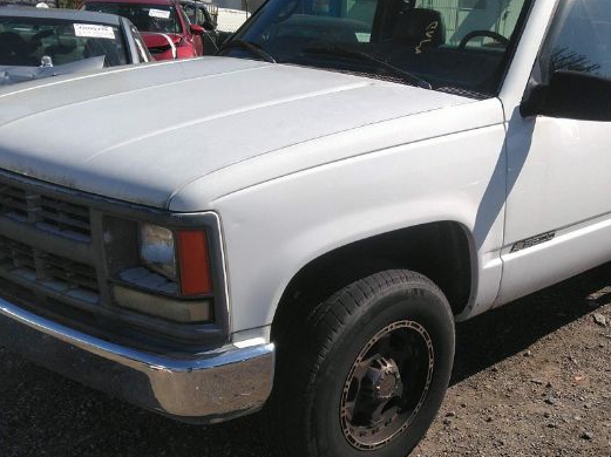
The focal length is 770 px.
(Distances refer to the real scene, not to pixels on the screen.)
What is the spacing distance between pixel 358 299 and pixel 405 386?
592mm

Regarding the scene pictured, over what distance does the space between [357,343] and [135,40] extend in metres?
5.14

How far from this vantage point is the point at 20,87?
341 cm

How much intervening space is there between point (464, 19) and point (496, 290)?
4.02 ft

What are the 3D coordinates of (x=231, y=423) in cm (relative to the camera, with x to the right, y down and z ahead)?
(-33, 87, 343)

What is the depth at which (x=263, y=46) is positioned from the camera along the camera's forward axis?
3949 mm

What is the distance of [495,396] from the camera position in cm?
370

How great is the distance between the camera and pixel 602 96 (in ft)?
9.51

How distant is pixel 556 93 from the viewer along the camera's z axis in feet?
9.88

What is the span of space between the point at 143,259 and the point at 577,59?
88.9 inches

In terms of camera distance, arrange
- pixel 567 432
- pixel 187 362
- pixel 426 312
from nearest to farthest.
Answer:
pixel 187 362, pixel 426 312, pixel 567 432

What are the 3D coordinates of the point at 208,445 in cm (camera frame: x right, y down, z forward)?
(-41, 92, 327)

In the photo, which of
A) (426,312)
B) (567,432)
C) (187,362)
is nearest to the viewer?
(187,362)

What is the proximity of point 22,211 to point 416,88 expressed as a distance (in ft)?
5.07

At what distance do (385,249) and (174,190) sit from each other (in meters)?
0.99

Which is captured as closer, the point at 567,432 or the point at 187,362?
the point at 187,362

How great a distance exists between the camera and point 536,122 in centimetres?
315

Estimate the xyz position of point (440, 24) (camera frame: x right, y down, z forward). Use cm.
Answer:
(62, -93, 351)

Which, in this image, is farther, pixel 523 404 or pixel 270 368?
pixel 523 404

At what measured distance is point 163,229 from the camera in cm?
232

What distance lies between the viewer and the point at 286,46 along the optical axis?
151 inches

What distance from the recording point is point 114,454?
125 inches
